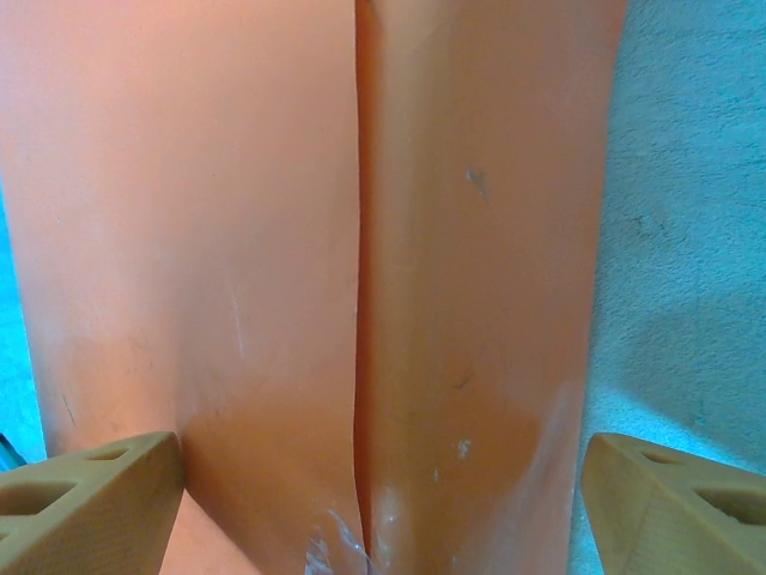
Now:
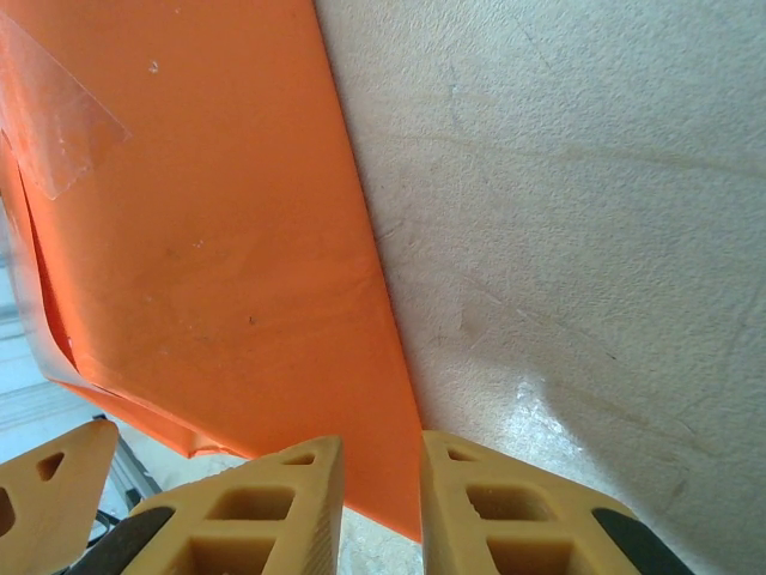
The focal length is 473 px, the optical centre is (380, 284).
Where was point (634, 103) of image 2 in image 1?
out of view
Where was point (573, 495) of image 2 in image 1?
on the gripper
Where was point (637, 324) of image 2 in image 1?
out of view
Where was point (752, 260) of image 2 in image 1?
out of view
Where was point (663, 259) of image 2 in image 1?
out of view
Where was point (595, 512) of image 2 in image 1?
on the gripper
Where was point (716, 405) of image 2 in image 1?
out of view
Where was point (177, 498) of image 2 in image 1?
on the gripper
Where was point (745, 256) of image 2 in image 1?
out of view
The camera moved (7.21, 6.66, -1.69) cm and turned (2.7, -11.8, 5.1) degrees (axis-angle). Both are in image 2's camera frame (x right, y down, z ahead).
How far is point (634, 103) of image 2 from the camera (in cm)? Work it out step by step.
Same point in image 1: out of view, so can't triangulate
Depth by eye ≈ 7.3 cm
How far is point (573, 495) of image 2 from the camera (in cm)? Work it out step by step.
Same point in image 1: it moves with the camera, so can't triangulate
Depth by eye ≈ 6.7 cm
